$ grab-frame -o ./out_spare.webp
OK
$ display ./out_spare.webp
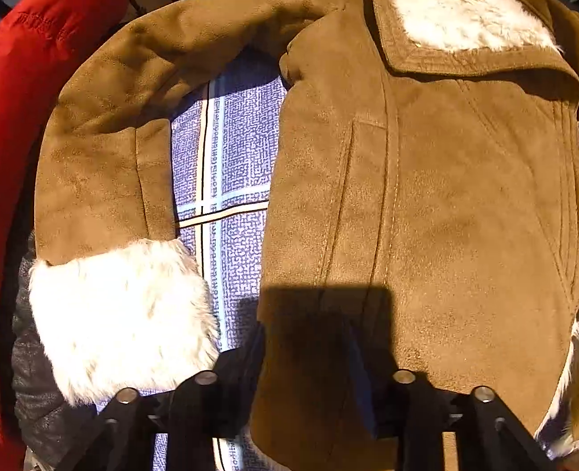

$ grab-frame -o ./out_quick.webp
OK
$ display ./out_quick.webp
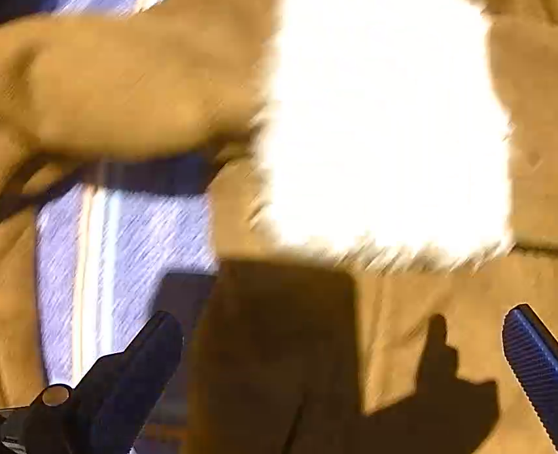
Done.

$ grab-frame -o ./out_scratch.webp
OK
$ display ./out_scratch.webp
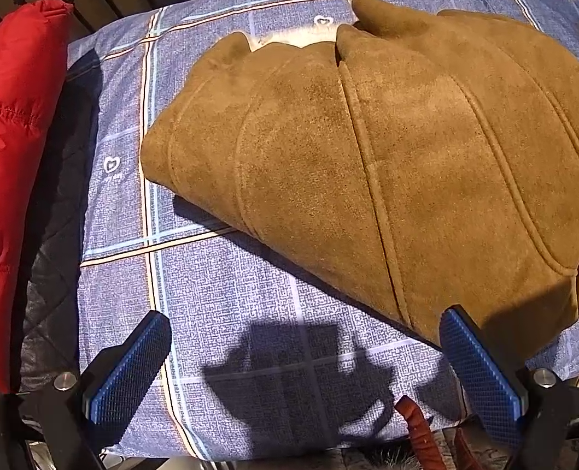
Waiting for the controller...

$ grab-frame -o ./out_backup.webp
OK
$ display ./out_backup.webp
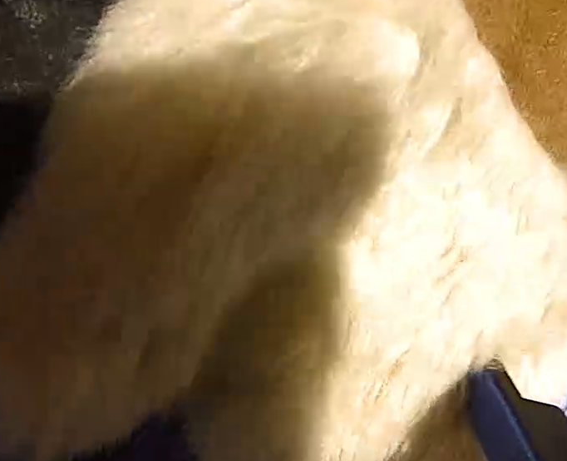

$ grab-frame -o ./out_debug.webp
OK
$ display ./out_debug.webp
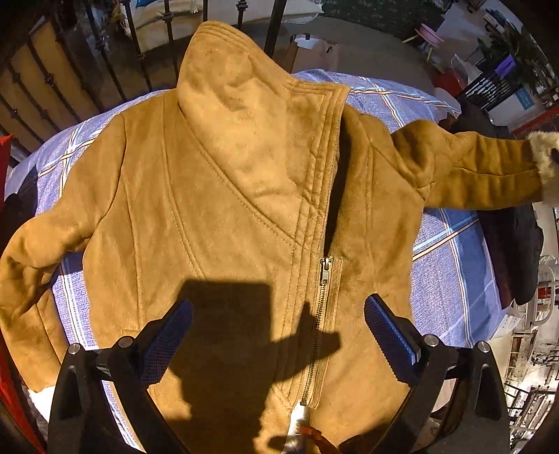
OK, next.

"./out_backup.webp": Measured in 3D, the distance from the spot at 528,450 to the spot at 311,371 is 4.5 cm.
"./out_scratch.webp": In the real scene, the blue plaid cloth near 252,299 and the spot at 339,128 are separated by 22.0 cm, point to point.
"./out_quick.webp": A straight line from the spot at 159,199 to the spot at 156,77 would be 8.7 cm long.
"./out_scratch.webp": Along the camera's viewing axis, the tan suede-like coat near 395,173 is 19.8 cm out.
